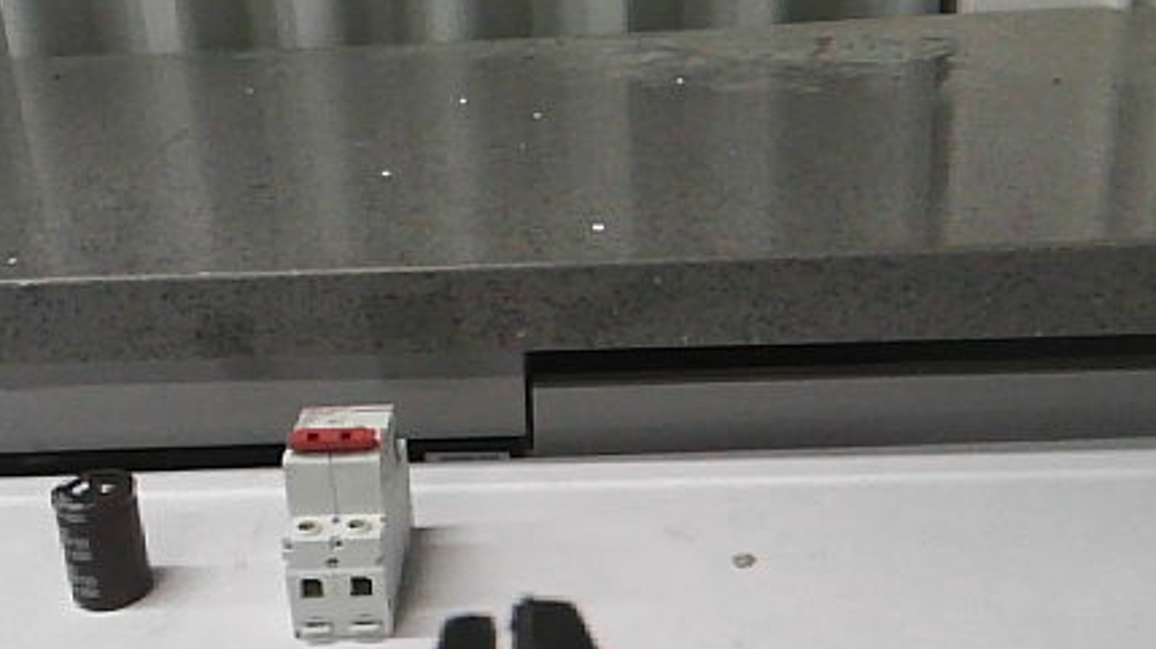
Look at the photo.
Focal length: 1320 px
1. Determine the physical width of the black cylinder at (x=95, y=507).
0.027 m
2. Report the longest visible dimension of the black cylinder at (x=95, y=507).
0.052 m
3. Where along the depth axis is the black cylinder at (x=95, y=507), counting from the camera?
0.483 m
